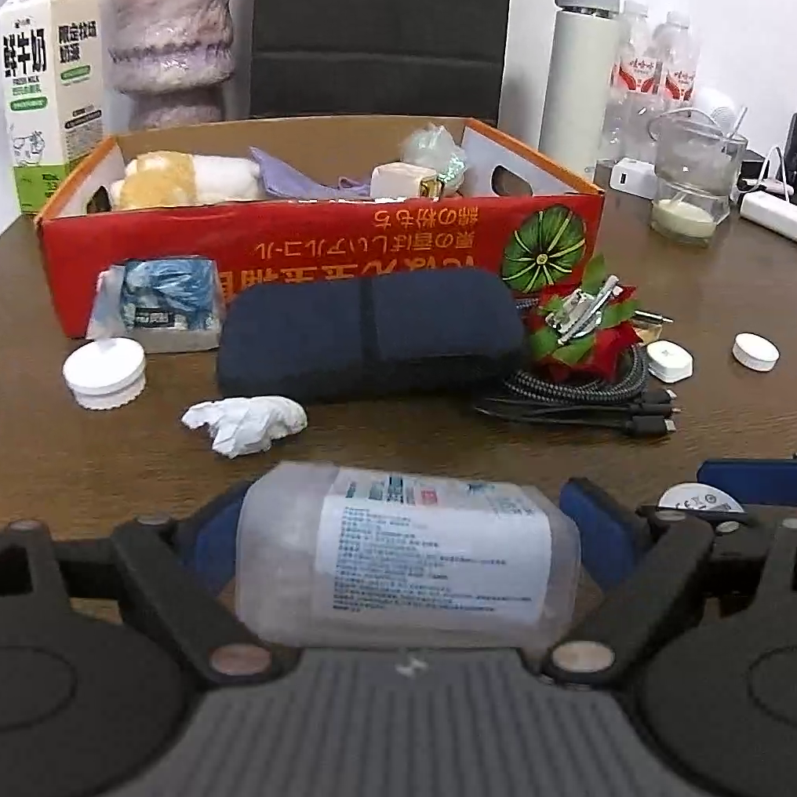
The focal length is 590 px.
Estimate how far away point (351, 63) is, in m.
0.529
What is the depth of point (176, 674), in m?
0.053
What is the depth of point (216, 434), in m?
0.220
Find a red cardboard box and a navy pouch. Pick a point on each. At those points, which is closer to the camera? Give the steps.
Red cardboard box: pixel (326, 255), depth ≈ 30.9 cm
Navy pouch: pixel (371, 332), depth ≈ 25.6 cm
Comparison: 25.6 < 30.9
Closer: navy pouch
